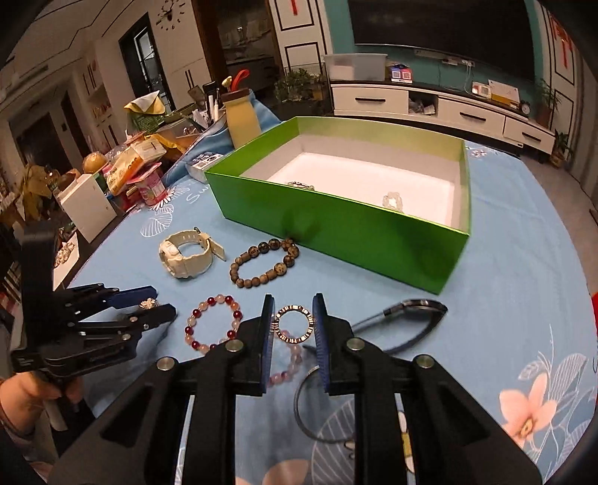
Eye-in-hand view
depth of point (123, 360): 12cm
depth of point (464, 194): 17cm
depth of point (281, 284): 21cm
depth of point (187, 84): 215cm
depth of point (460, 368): 12cm
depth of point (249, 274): 23cm
